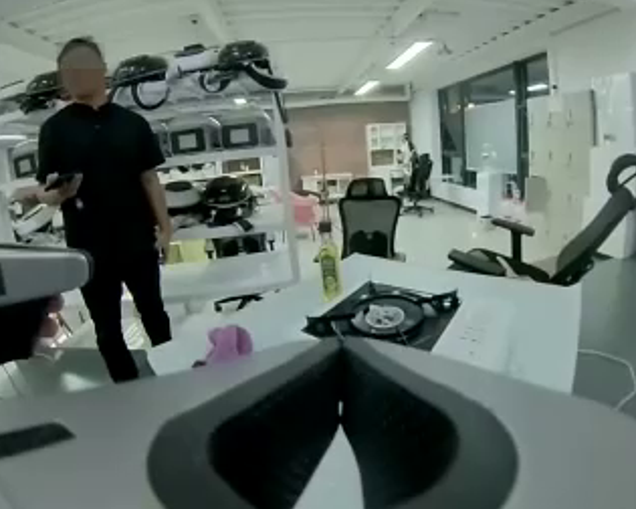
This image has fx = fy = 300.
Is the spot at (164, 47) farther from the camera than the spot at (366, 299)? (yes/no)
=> yes
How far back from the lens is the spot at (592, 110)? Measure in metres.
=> 2.00
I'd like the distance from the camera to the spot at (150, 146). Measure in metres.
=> 1.21
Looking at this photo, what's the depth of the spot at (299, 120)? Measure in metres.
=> 5.48
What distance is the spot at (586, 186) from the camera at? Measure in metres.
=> 2.28
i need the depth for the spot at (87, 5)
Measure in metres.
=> 1.74
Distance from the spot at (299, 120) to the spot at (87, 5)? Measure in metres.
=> 4.14
